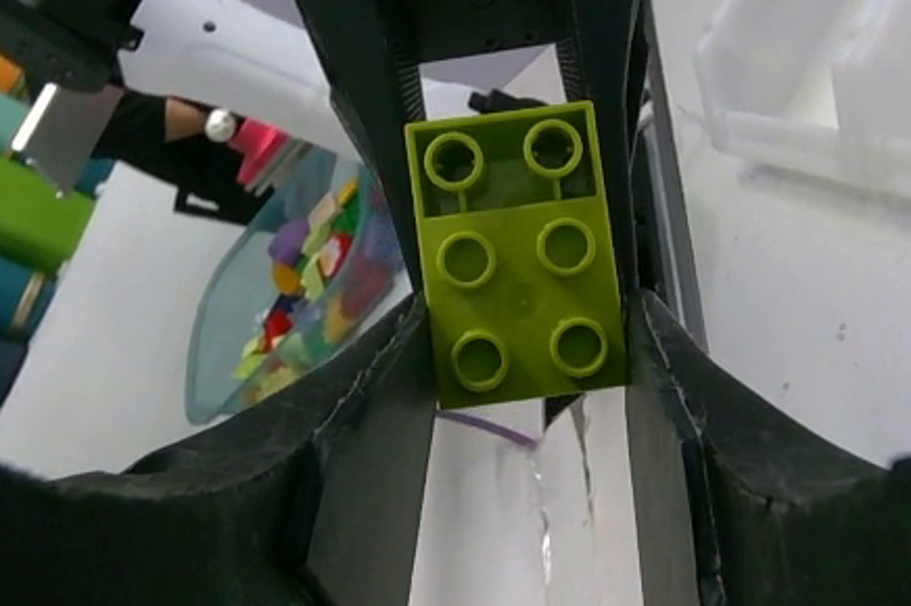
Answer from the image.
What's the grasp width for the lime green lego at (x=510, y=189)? 3.1 centimeters or so.
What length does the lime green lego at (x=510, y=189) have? Estimated 4.7 centimeters.
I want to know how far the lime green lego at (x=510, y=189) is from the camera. Somewhere near 13.7 centimeters.
